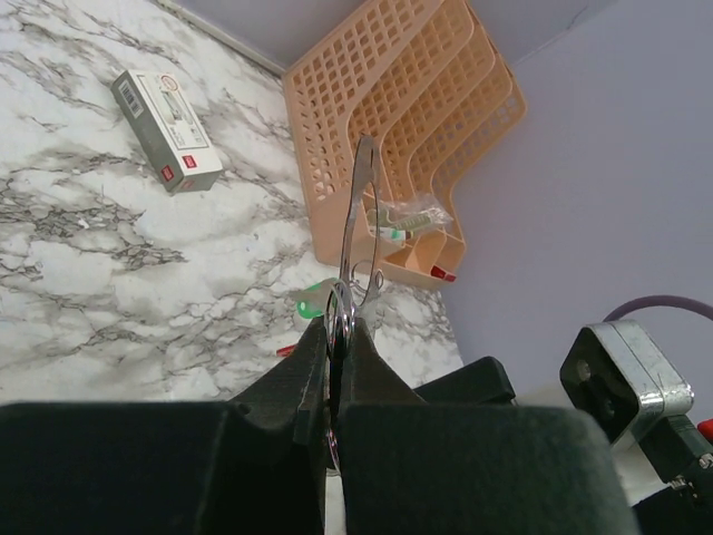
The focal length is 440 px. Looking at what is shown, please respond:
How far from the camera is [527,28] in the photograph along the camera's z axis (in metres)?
0.752

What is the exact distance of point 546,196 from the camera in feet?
2.582

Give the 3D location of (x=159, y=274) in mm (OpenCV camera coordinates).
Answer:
(-176, 2, 381)

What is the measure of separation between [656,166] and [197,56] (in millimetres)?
701

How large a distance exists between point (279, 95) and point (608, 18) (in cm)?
59.0

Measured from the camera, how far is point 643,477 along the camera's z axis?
21.6 cm

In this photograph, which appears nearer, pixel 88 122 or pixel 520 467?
pixel 520 467

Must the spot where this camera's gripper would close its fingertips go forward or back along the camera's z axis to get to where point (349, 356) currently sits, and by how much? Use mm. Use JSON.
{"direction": "back", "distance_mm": 42}

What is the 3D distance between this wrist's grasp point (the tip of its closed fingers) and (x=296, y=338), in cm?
35.0

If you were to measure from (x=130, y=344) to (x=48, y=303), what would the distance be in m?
0.063

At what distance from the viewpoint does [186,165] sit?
408 millimetres

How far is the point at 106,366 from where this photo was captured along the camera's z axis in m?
0.317

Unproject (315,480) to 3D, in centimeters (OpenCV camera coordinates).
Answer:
(-0.9, 4.1, 8.5)

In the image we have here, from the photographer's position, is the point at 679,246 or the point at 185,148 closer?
the point at 185,148

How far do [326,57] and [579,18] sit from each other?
48.1cm

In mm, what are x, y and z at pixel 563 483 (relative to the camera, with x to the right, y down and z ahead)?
(14, 15, 30)

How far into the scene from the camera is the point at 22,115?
337 mm

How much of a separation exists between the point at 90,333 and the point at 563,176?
29.67 inches

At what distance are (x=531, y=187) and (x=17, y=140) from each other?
750 millimetres

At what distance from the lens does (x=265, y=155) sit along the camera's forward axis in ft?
1.869

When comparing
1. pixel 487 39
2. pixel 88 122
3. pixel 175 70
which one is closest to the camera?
pixel 88 122

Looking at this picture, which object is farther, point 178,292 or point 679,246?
point 679,246

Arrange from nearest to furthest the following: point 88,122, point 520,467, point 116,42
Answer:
point 520,467 → point 88,122 → point 116,42

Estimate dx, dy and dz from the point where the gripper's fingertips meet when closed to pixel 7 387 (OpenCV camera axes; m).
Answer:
(-0.212, 0.052, 0.118)

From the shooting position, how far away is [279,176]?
57.4 cm

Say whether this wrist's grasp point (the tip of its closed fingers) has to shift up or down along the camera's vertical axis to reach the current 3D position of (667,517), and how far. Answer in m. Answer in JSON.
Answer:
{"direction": "down", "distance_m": 0.096}

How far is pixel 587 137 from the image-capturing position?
0.755 meters
